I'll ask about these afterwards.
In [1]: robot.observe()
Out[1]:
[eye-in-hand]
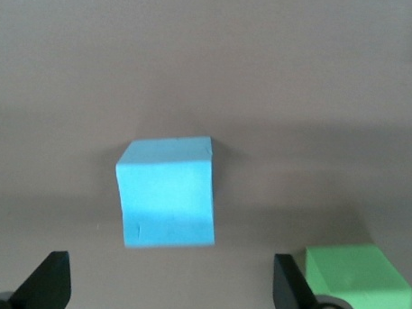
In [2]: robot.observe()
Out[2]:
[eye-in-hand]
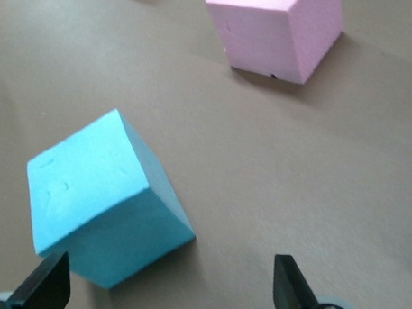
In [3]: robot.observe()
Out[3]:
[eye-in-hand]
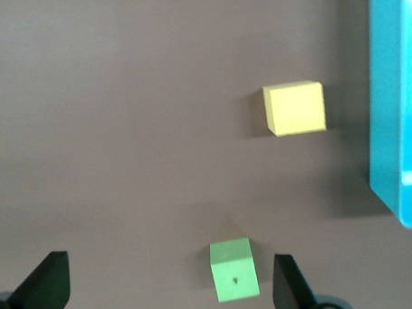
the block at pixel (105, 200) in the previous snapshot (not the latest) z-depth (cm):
15.9
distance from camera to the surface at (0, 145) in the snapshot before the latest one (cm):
32.0
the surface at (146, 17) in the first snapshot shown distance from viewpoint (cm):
24.7
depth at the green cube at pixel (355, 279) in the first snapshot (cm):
27.3
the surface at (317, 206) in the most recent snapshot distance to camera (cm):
53.8
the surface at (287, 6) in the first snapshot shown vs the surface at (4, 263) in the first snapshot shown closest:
surface at (287, 6) in the first snapshot shown
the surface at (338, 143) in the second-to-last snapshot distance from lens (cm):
20.7
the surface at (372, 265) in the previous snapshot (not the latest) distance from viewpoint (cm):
16.5
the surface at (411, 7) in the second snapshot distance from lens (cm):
24.8
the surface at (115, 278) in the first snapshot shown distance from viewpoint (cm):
31.8
